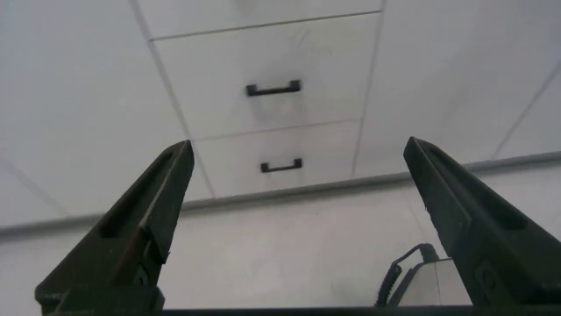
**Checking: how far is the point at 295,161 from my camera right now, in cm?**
67.6 cm

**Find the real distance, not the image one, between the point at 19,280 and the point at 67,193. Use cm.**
28.8 cm

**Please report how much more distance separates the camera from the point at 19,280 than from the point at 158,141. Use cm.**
14.6 cm

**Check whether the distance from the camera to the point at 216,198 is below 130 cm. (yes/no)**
yes

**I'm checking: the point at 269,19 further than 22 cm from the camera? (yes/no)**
yes

